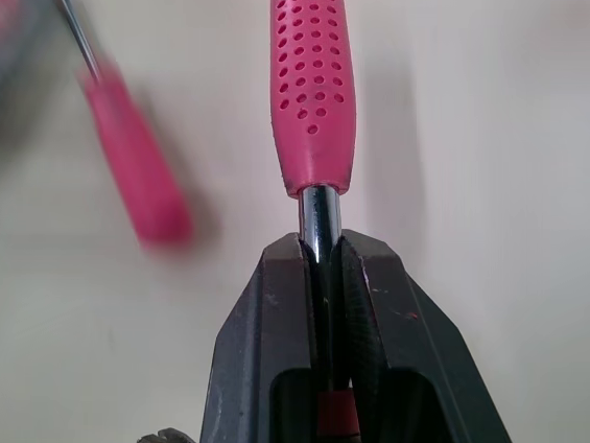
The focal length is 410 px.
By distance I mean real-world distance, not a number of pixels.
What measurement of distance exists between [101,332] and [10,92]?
116 millimetres

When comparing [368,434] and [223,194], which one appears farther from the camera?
[223,194]

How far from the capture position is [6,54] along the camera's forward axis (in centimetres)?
17.1

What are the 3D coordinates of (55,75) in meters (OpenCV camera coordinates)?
(-0.108, -0.066, 0.178)

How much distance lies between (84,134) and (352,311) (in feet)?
0.48

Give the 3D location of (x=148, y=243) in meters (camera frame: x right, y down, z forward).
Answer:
(-0.054, 0.008, 0.148)

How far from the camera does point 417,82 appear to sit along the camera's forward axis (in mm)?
200

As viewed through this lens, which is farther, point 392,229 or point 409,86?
point 409,86

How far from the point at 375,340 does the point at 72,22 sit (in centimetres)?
21.4

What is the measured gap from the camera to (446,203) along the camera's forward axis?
0.549 feet

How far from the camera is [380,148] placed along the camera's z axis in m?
0.18

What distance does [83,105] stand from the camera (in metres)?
0.17

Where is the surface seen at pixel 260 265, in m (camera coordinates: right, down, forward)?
(-0.007, 0.008, 0.076)

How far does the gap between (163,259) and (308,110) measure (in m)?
0.08

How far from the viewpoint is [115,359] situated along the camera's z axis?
131 mm

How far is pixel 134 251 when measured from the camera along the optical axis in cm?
14.7

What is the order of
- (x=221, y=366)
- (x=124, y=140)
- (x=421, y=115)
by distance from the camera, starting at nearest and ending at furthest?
1. (x=221, y=366)
2. (x=124, y=140)
3. (x=421, y=115)

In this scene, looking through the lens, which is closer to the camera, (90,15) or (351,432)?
(351,432)

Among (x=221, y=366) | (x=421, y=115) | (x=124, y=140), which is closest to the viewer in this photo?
(x=221, y=366)

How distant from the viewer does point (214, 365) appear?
0.06 meters

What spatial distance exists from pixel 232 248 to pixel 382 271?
86 mm

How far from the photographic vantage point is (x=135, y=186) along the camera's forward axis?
0.14 metres
